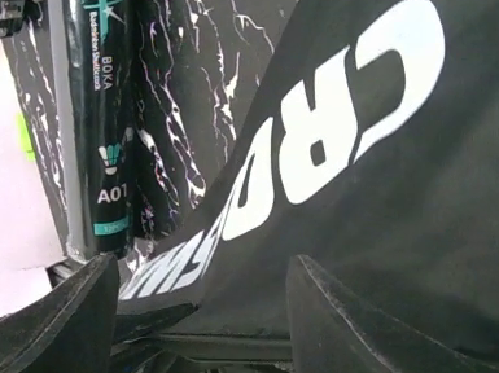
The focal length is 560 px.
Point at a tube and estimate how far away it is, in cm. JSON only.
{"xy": [83, 3], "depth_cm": 41.5}
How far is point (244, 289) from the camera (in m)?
0.247
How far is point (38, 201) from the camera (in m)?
0.845
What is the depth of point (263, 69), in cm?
36.2
